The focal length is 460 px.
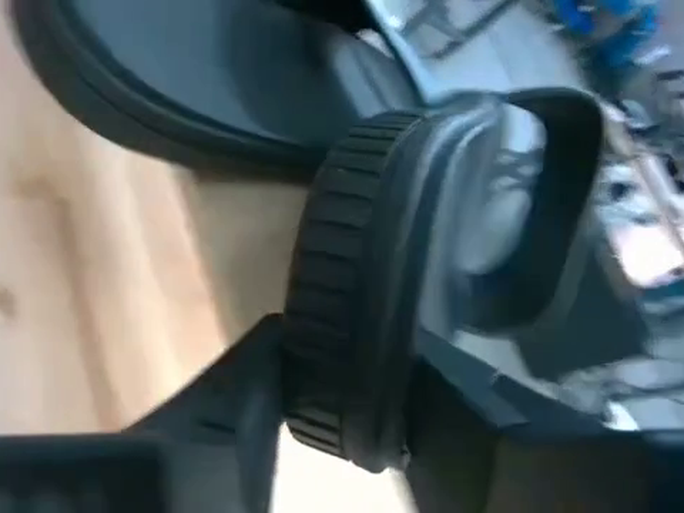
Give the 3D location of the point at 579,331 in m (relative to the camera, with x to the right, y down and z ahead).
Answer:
(1.150, 0.365, 2.369)

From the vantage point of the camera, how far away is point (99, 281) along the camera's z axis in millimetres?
297

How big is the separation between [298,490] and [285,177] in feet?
0.863

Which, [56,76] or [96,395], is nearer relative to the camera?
[56,76]

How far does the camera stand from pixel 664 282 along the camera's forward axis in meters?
2.543

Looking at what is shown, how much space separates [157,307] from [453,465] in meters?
0.289

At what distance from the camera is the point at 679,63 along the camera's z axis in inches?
175.82

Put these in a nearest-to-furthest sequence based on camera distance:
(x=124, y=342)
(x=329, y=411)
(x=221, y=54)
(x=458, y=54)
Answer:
(x=329, y=411), (x=221, y=54), (x=124, y=342), (x=458, y=54)

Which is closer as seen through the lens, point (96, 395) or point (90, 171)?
point (96, 395)

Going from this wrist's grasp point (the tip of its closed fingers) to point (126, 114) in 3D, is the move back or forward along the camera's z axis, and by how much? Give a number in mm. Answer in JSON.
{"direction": "forward", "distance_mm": 31}

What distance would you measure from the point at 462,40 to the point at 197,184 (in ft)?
12.290

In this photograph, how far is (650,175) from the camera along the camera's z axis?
252.5cm

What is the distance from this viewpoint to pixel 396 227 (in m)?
0.084

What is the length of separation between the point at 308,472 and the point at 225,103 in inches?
11.55

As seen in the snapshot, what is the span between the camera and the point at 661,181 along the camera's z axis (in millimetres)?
2574

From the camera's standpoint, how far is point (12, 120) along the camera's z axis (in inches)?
11.62

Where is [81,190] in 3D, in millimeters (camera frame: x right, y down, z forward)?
(-184, -47, 312)

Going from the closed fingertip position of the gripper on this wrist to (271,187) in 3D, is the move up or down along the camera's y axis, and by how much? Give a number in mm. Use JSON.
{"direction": "up", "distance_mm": 43}

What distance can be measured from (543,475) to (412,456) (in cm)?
4.3

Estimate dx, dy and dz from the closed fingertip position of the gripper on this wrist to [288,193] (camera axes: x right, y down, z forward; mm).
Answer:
(-21, -41, 61)

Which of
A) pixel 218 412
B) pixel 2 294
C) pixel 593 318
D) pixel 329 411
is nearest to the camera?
pixel 218 412

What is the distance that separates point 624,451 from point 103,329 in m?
0.306

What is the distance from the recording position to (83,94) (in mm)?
137

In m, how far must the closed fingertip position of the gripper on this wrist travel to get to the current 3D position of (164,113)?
0.092

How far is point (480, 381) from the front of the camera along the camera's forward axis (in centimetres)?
7.4

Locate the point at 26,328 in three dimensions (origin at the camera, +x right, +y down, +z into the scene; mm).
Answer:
(-184, 42, 255)

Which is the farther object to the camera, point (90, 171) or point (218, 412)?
point (90, 171)
